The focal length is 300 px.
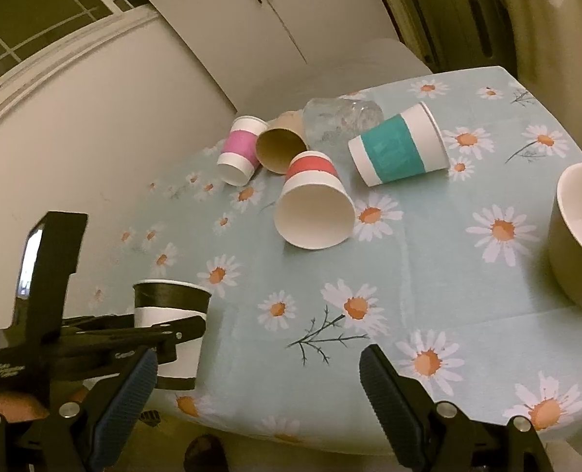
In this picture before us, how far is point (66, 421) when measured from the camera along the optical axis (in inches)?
2.01

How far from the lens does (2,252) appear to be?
1.622ft

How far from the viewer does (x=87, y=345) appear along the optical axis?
0.130 meters

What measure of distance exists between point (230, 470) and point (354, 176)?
26.80 inches

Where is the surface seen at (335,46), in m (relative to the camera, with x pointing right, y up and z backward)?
(0.246, 0.954, -1.270)

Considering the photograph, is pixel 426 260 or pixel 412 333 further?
pixel 426 260

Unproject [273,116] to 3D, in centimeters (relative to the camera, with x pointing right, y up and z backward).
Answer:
(-3.3, 27.7, -65.0)

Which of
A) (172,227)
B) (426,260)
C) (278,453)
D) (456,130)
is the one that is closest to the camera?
(426,260)

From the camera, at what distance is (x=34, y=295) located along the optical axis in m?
0.117

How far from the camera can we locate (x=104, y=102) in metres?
0.868

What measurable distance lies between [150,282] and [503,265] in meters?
0.290

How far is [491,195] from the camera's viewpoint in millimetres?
237

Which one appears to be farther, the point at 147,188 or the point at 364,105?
the point at 147,188

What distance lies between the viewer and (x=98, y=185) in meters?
0.818

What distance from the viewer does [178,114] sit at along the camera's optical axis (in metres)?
1.232

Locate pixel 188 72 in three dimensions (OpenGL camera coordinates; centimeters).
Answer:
(-50.1, 88.0, -134.1)

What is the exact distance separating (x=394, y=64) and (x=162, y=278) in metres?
0.656

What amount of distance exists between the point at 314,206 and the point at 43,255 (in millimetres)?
211

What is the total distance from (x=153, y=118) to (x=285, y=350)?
1182 mm

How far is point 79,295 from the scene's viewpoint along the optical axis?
0.693 m

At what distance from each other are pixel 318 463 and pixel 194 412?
0.416 m

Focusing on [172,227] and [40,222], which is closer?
[40,222]

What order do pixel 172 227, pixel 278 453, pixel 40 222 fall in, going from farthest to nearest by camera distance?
1. pixel 278 453
2. pixel 172 227
3. pixel 40 222
